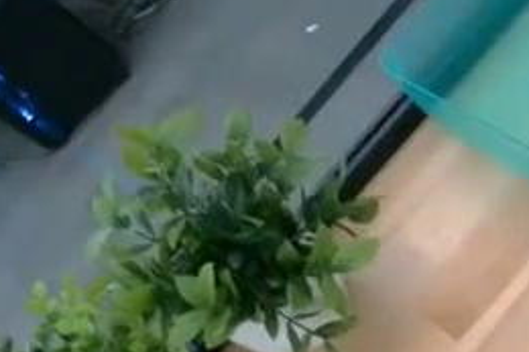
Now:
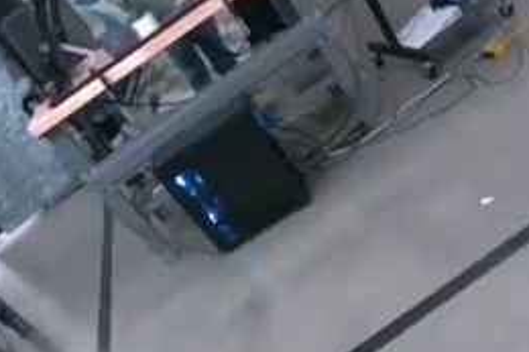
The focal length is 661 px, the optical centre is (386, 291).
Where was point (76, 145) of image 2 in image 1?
out of view
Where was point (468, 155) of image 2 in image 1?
out of view
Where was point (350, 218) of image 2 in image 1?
[177, 81]
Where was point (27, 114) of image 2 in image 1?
out of view
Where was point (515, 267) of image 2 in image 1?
[354, 88]
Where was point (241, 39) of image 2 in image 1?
out of view
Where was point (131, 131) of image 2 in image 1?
out of view
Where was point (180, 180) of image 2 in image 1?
out of view
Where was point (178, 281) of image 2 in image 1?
[10, 194]
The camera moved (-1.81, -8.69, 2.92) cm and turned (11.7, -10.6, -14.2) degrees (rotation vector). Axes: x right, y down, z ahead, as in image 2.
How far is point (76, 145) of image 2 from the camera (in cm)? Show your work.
Same point in image 1: out of view, so can't triangulate
Depth: about 288.8 cm
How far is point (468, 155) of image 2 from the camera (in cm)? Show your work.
Same point in image 1: out of view, so can't triangulate
Depth: about 263.4 cm
